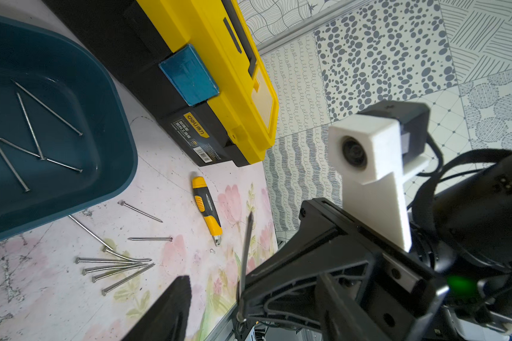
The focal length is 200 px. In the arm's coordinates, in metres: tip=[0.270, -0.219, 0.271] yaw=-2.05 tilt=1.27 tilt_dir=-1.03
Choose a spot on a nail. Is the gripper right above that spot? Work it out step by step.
Nail: pixel (109, 288)
Going straight down, the gripper lands at: (44, 287)
Error right in the picture ≈ 0.066 m
Error up in the picture ≈ -0.002 m
Picture right, in the arm's axes = (cos(yaw), sin(yaw)) = (cos(-2.05), sin(-2.05)) = (-0.461, -0.887)
Picture up, in the arm's axes = (-sin(yaw), cos(yaw)) = (0.887, -0.461)
Move = error right * picture right + error up * picture up = 0.066 * (-0.461, -0.887) + (-0.002) * (0.887, -0.461) = (-0.032, -0.058) m
Goal = tip + move = (0.270, -0.219) + (-0.032, -0.058) = (0.238, -0.277) m
Distance to move = sqrt((-0.032)^2 + (-0.058)^2) = 0.066 m
Lined up (within 0.02 m)? 0.066 >= 0.02, so no
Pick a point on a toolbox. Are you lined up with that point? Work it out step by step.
Toolbox: pixel (178, 51)
Going straight down, the gripper lands at: (44, 287)
Error right in the picture ≈ -0.009 m (measured parallel to the ground, though from here the point appears right of the landing spot)
Error up in the picture ≈ 0.239 m
Picture right, in the arm's axes = (cos(yaw), sin(yaw)) = (cos(-2.05), sin(-2.05)) = (-0.461, -0.887)
Picture up, in the arm's axes = (-sin(yaw), cos(yaw)) = (0.887, -0.461)
Move = error right * picture right + error up * picture up = -0.009 * (-0.461, -0.887) + 0.239 * (0.887, -0.461) = (0.216, -0.102) m
Goal = tip + move = (0.270, -0.219) + (0.216, -0.102) = (0.486, -0.321) m
Distance to move = sqrt(0.216^2 + (-0.102)^2) = 0.239 m
Lined up (within 0.02 m)? 0.239 >= 0.02, so no
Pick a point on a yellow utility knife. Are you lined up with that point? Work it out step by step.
Yellow utility knife: pixel (202, 197)
Going straight down, the gripper lands at: (44, 287)
Error right in the picture ≈ 0.185 m
Error up in the picture ≈ 0.153 m
Picture right, in the arm's axes = (cos(yaw), sin(yaw)) = (cos(-2.05), sin(-2.05)) = (-0.461, -0.887)
Picture up, in the arm's axes = (-sin(yaw), cos(yaw)) = (0.887, -0.461)
Move = error right * picture right + error up * picture up = 0.185 * (-0.461, -0.887) + 0.153 * (0.887, -0.461) = (0.050, -0.235) m
Goal = tip + move = (0.270, -0.219) + (0.050, -0.235) = (0.320, -0.454) m
Distance to move = sqrt(0.050^2 + (-0.235)^2) = 0.240 m
Lined up (within 0.02 m)? 0.240 >= 0.02, so no
